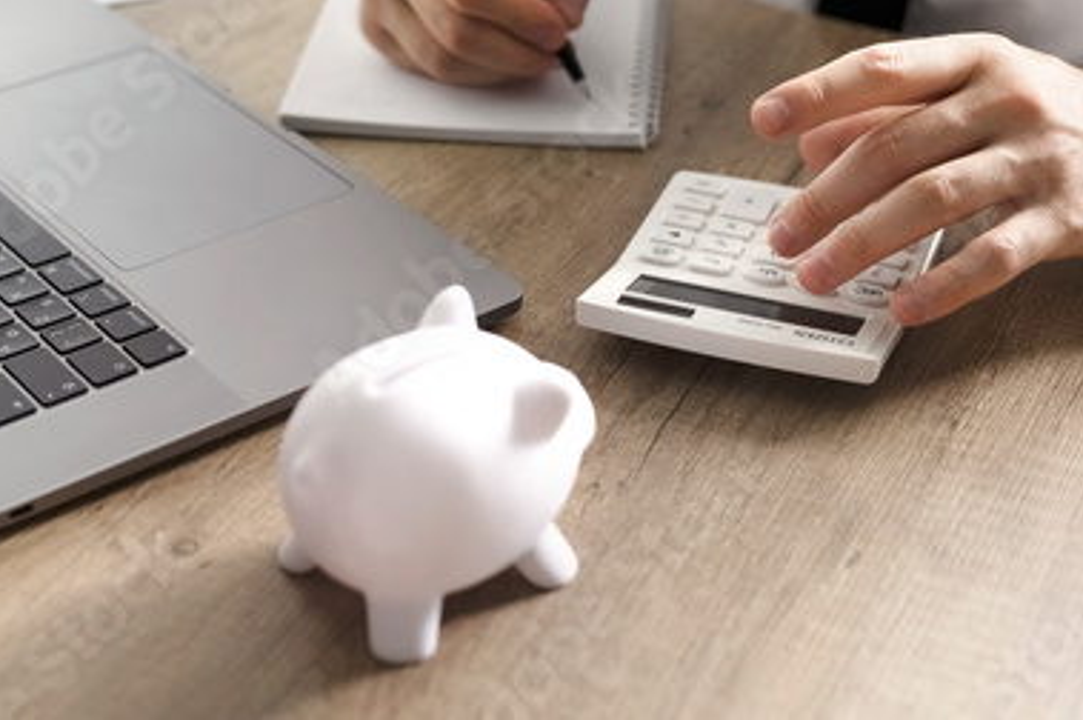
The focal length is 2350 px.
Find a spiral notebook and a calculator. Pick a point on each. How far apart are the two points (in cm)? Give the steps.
Spiral notebook: at (507, 110), depth: about 96.3 cm
Calculator: at (744, 287), depth: about 81.6 cm
Gap across the image: about 10.8 cm
Depth gap = 96.3 - 81.6 = 14.7 cm
Distance = sqrt(gap across the image^2 + depth gap^2) = sqrt(10.8^2 + 14.7^2) = 18.2 cm
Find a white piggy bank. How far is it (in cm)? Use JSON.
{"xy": [432, 472], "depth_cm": 66.9}
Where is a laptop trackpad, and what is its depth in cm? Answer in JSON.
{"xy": [141, 155], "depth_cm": 90.8}
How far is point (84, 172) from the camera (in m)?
0.896
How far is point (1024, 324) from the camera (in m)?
0.827
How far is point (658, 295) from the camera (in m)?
0.812
